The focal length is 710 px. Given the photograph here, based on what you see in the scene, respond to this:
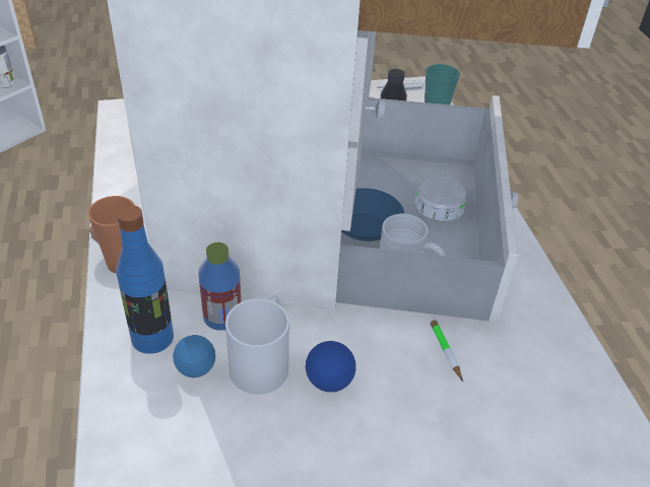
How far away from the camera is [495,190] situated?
1.093 m

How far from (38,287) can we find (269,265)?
1.505m

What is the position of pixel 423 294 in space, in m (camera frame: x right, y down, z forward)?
(0.140, 0.073, 1.025)

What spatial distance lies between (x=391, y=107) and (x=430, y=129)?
0.274 feet

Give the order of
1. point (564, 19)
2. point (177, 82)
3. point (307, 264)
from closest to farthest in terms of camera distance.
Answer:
point (564, 19)
point (177, 82)
point (307, 264)

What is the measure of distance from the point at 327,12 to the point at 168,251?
1.418 ft

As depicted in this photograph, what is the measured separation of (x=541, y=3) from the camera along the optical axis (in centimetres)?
72.5

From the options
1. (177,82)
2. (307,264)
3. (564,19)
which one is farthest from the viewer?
(307,264)

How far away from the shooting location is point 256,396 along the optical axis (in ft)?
3.071

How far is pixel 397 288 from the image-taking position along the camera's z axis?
1.023m

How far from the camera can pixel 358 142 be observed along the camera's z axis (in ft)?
2.873

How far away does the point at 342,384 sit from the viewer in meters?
0.913

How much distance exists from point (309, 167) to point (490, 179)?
1.204 feet

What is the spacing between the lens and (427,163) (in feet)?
4.323

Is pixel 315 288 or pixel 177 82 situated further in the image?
pixel 315 288

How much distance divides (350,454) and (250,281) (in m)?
0.292

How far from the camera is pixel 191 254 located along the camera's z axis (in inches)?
39.77

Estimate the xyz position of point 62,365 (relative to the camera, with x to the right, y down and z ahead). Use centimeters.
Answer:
(-76.0, 35.5, 202.9)

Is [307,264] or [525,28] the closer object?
[525,28]

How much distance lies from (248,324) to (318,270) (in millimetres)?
127

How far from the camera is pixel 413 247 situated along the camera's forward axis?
101.7cm

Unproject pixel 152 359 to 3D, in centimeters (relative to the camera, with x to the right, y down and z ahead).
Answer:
(-23.7, 16.0, 97.1)
